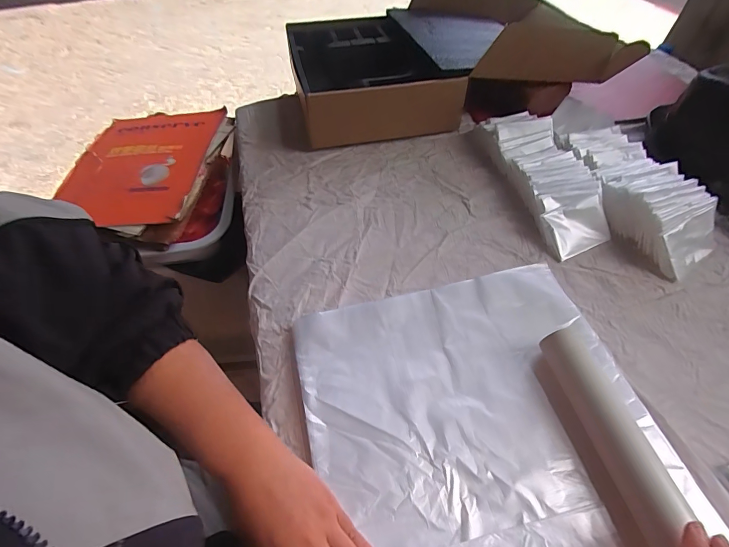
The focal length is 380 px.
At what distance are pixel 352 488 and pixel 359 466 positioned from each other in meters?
0.018

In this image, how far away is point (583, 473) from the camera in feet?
1.053

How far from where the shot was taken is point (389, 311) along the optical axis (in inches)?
16.68

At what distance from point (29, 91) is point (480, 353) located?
7.772ft

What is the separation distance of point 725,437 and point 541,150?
0.408m

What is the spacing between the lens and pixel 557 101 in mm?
653

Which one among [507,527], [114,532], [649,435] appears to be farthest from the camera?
[649,435]

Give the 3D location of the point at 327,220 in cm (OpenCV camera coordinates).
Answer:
(-5.1, -7.3, 52.1)

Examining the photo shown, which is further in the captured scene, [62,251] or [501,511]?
[501,511]

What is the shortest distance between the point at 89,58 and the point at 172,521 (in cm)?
247.1

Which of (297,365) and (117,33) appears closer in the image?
(297,365)

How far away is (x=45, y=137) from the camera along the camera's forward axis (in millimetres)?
1603

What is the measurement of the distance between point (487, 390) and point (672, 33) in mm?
2054

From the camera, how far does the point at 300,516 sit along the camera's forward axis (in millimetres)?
269

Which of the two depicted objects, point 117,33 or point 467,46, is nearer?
point 467,46

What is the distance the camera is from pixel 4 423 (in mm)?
161

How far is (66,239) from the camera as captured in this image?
245 mm

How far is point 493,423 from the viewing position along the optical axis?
1.144 feet

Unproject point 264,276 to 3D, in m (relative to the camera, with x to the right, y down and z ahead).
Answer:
(-0.125, 0.004, 0.472)

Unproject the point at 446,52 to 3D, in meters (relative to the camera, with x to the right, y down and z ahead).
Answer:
(0.137, -0.370, 0.636)

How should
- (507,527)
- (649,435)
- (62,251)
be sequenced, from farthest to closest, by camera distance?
(649,435) > (507,527) > (62,251)

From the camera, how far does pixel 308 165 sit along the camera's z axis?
60.3 centimetres

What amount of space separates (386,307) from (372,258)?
0.078 m
